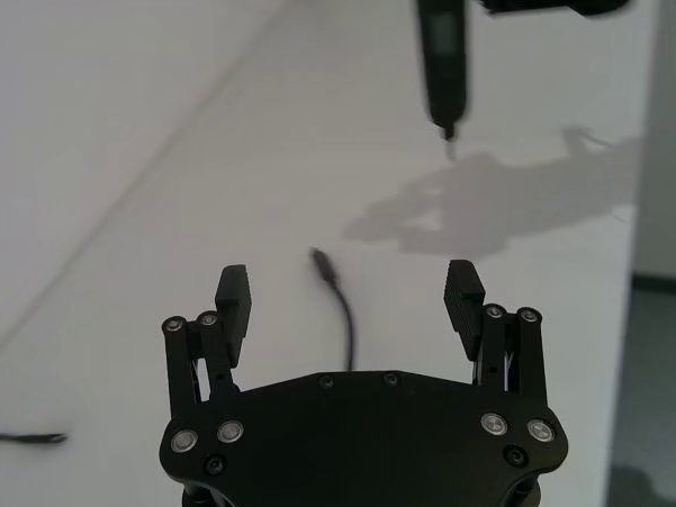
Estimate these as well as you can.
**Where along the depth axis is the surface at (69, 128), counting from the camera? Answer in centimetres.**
Approximately 52.3 centimetres

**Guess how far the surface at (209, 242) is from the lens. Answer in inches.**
Approximately 16.8 inches

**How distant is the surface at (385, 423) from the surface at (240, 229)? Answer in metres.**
Approximately 0.337 metres

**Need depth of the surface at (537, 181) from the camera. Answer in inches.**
Approximately 12.5 inches

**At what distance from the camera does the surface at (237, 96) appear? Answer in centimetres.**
Approximately 63.7 centimetres

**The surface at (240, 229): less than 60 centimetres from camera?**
Yes

